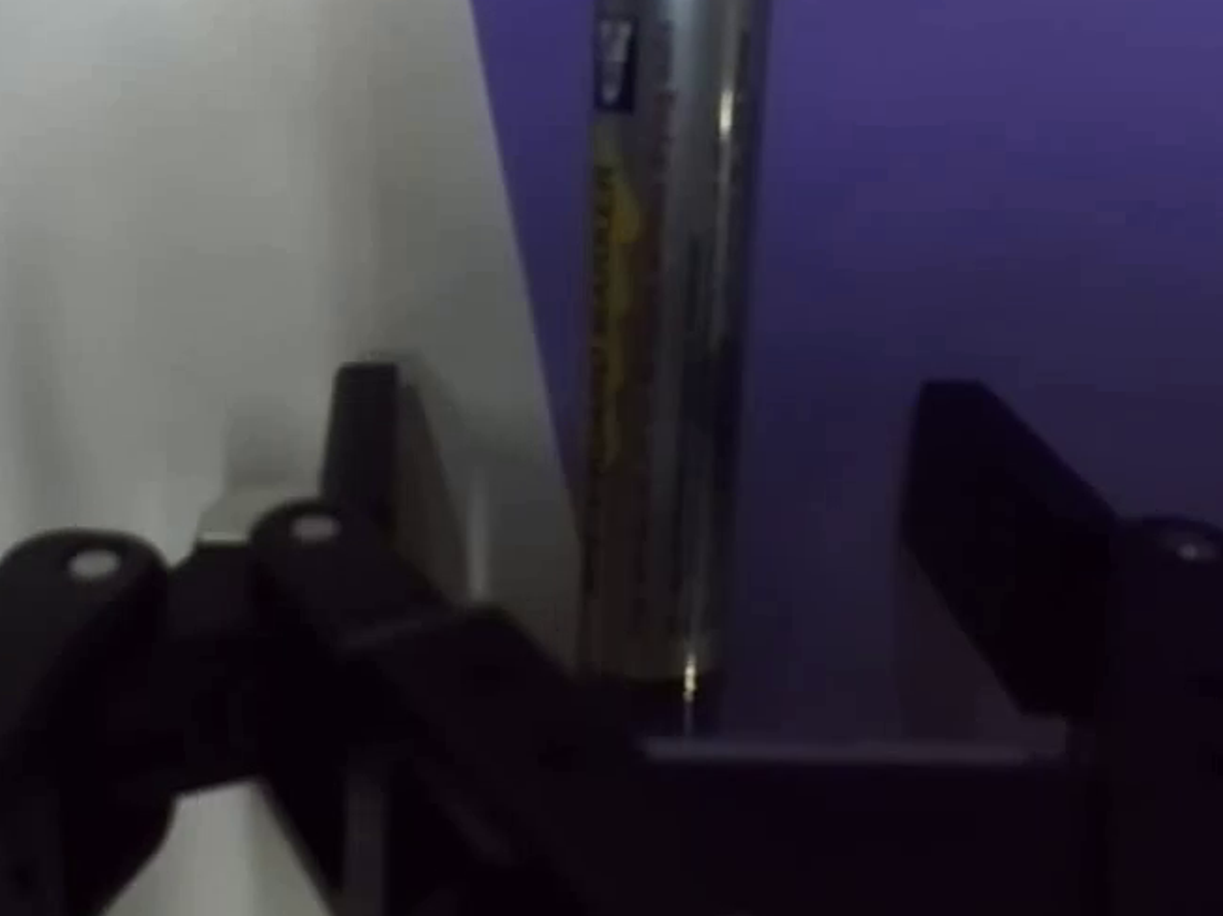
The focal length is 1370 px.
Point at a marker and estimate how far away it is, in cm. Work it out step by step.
Pixel: (678, 325)
Endpoints: (589, 303), (743, 311)
Apparent size = sqrt((743 - 589)**2 + (311 - 303)**2) = 154 px
Actual size ~ 1.7 cm
Depth = focal length * actual size / apparent size = 1370 * 1.7 / 154 = 15.1 cm
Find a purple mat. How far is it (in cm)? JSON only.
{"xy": [1081, 25], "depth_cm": 16.3}
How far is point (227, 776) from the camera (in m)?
0.12
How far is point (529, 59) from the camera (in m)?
0.16
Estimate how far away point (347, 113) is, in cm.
16.4
